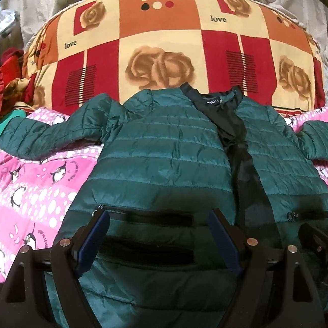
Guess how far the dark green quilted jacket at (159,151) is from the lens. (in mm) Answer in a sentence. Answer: From the lens, the dark green quilted jacket at (159,151) is about 238 mm away.
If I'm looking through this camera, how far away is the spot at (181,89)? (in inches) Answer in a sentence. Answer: From where the picture was taken, the spot at (181,89) is about 15.3 in away.
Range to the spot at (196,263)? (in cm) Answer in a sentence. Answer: The camera sees the spot at (196,263) at a depth of 12.3 cm.
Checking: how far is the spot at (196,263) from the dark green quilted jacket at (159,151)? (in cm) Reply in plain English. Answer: Straight-line distance, the spot at (196,263) to the dark green quilted jacket at (159,151): 16.4 cm.
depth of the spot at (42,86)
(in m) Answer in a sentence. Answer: The range from the camera to the spot at (42,86) is 0.404 m.
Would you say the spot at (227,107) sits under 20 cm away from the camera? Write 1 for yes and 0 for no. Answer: 0
